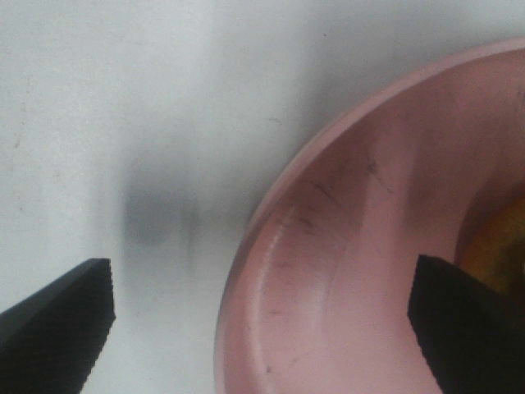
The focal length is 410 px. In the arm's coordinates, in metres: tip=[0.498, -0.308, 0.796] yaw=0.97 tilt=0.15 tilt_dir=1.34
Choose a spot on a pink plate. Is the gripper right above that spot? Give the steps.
Pink plate: pixel (396, 184)
Going straight down, the gripper lands at: (249, 239)
Gap right in the picture ≈ 0.056 m
Gap up in the picture ≈ 0.019 m
Picture right, in the arm's axes = (cos(yaw), sin(yaw)) = (cos(0.97), sin(0.97)) = (0.565, 0.825)
Picture up, in the arm's axes = (-sin(yaw), cos(yaw)) = (-0.825, 0.565)
Move = gap right × picture right + gap up × picture up = 0.056 × (0.565, 0.825) + 0.019 × (-0.825, 0.565) = (0.016, 0.057) m
Target = tip + move = (0.498, -0.308) + (0.016, 0.057) = (0.514, -0.251) m
Length of the move = √(0.016² + 0.057²) = 0.059 m
Lined up (within 0.02 m)? 0.059 ≥ 0.02, so no
